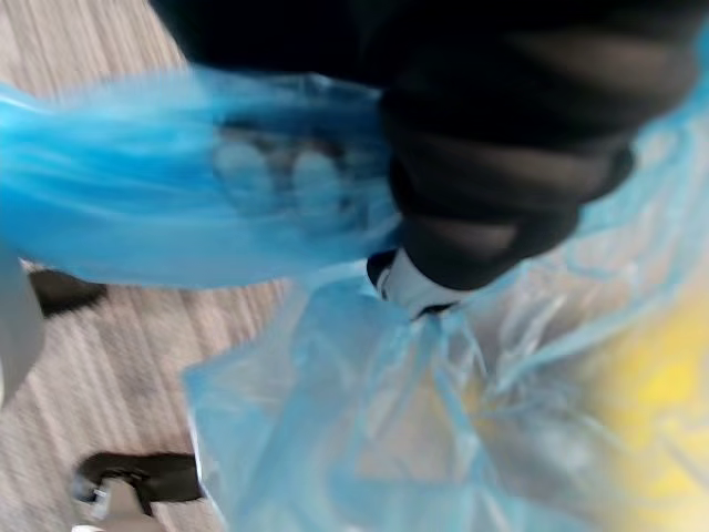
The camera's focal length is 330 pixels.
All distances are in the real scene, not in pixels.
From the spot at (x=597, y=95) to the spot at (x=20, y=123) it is 135 mm.
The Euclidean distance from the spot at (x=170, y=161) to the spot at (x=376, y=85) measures 65 mm.
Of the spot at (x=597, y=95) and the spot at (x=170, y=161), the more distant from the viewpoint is the spot at (x=170, y=161).
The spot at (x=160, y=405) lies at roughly 556 mm from the camera.
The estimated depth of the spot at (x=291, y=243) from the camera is 109 mm.
